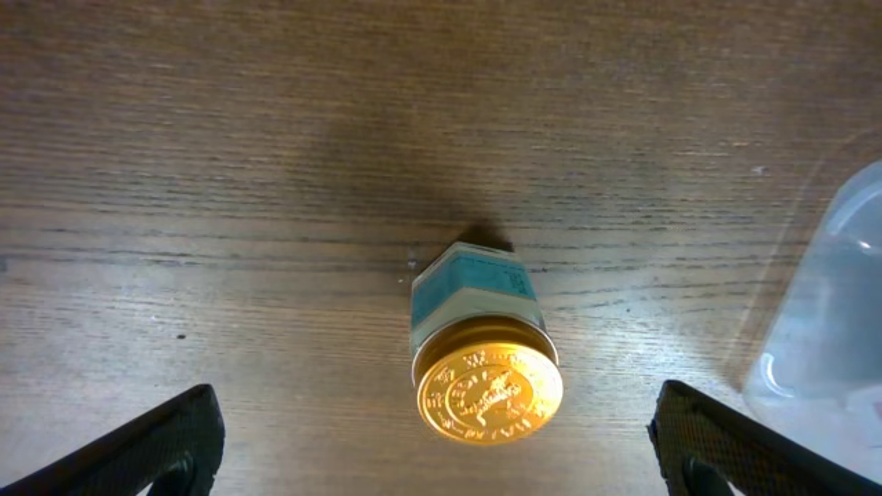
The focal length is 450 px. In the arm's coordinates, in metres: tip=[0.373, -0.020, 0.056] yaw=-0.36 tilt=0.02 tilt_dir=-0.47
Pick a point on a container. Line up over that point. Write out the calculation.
Container: at (485, 374)
Going straight down, the gripper lands at: (437, 343)
Offset right in the picture ≈ 0.013 m
Offset up in the picture ≈ -0.005 m
Picture right, in the arm's axes = (cos(yaw), sin(yaw)) = (cos(-0.36), sin(-0.36)) = (0.936, -0.352)
Picture up, in the arm's axes = (-sin(yaw), cos(yaw)) = (0.352, 0.936)
Move = offset right · picture right + offset up · picture up = 0.013 · (0.936, -0.352) + (-0.005) · (0.352, 0.936) = (0.010, -0.009) m
Target = tip + move = (0.373, -0.020) + (0.010, -0.009) = (0.383, -0.029) m
Length of the move = √(0.010² + (-0.009)²) = 0.013 m
Lined up already (within 0.02 m)? 0.013 < 0.02, so yes
